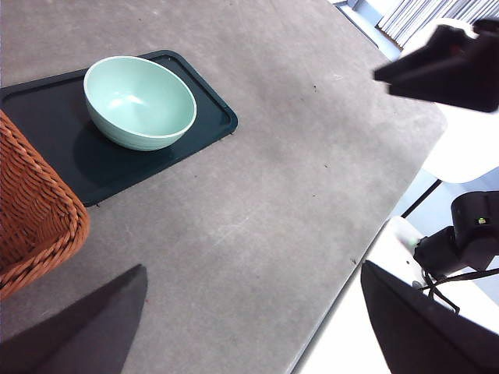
Input: For the part of the basket at (44, 218) to be deleted by the crop, which half of the frame should be trimmed off, left or right?
Output: left
Input: If you ran np.fliplr on the photo, which side would the tray at (47, 108) appear on, right or left?
Output: right
Input: If I add a logo on one half, which half makes it overlap the part of the basket at (44, 218), right or left?
Output: left
